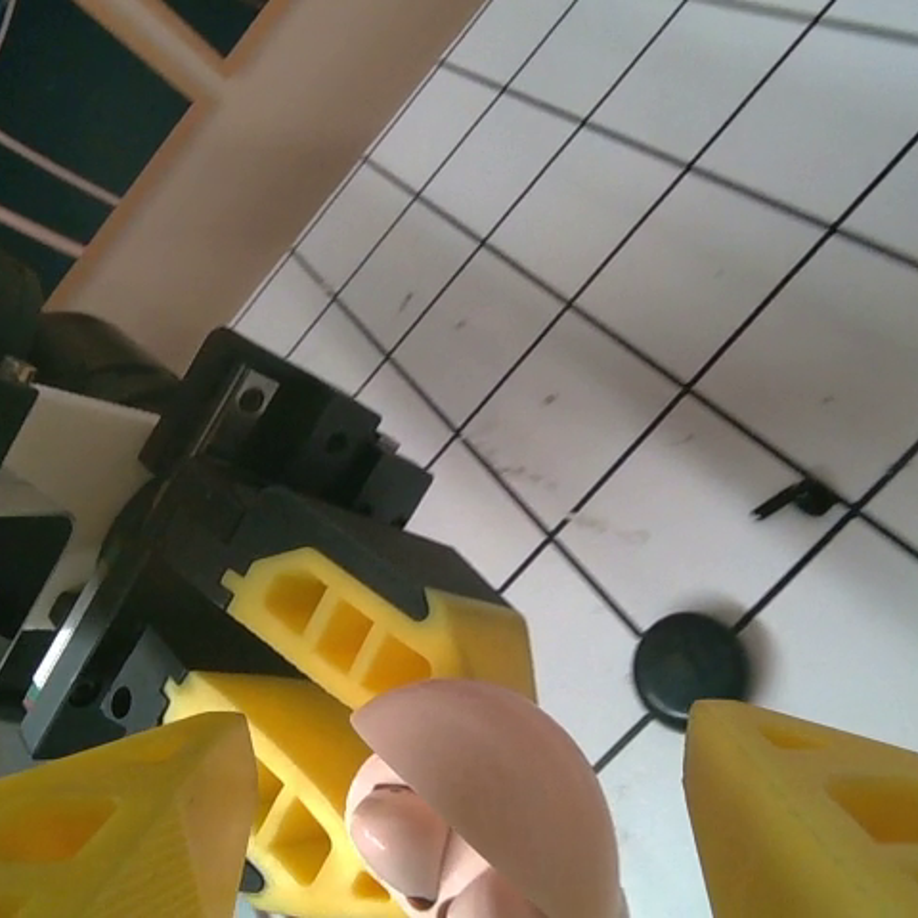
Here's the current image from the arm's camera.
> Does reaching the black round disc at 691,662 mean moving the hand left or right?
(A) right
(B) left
A
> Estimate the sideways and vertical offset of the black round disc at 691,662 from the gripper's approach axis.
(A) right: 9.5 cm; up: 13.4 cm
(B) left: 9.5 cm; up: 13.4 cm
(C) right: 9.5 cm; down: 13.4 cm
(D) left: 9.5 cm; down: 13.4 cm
C
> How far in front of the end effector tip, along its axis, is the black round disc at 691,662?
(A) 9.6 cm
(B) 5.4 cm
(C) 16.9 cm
C
